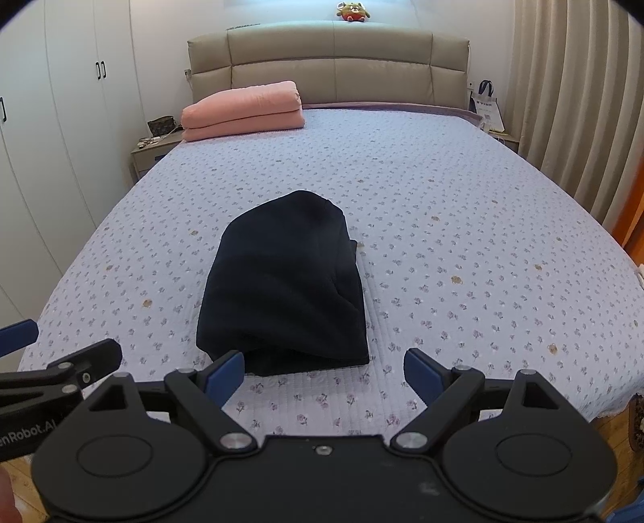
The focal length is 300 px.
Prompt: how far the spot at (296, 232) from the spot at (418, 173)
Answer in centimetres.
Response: Looks like 63.6 centimetres.

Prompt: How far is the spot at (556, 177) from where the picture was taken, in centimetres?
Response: It's 151.3 centimetres away.

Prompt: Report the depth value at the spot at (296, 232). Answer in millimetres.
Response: Its depth is about 506 millimetres.

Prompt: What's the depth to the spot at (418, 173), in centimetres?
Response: About 94.2 centimetres.

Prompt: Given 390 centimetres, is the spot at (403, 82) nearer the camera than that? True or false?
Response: true

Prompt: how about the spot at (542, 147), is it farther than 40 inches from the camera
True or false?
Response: true

